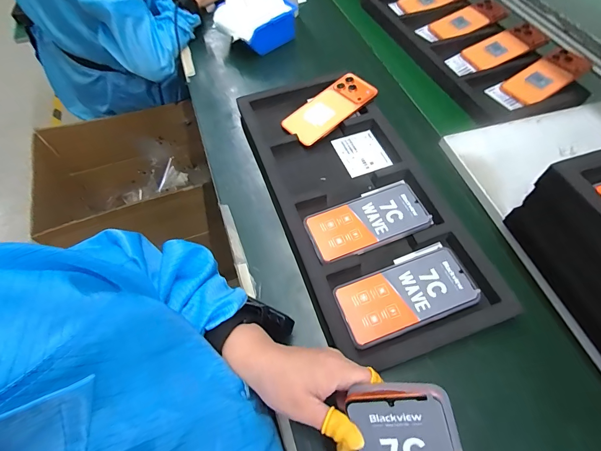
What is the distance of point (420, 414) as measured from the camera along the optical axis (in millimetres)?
240

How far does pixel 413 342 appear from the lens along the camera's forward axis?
361 millimetres

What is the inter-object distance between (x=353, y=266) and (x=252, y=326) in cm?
15.4

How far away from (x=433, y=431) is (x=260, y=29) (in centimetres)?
69.9

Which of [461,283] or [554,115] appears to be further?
[554,115]

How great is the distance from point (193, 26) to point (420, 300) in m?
0.732

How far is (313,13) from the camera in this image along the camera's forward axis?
809 millimetres

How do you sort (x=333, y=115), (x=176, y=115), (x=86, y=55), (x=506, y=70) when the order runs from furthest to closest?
(x=176, y=115), (x=86, y=55), (x=506, y=70), (x=333, y=115)

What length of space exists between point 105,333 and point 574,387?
0.463 m

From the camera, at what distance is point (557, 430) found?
34.3 cm

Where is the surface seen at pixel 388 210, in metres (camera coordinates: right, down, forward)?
(0.125, -0.021, 0.462)

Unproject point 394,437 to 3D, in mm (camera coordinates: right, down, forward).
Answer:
(71, 161, 249)

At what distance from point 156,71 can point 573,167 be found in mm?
712

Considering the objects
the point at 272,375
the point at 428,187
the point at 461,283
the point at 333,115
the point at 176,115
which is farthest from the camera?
the point at 176,115

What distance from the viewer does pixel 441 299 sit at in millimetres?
394

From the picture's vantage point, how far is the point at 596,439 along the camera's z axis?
336 mm

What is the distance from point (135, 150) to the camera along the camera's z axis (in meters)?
1.084

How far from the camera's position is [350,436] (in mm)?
250

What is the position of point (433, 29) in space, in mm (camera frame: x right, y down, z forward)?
(300, -443, 739)

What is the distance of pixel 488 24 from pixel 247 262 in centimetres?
72.9

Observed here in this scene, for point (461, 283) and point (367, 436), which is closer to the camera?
point (367, 436)

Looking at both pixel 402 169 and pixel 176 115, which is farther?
pixel 176 115

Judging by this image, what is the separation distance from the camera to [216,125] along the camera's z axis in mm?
590
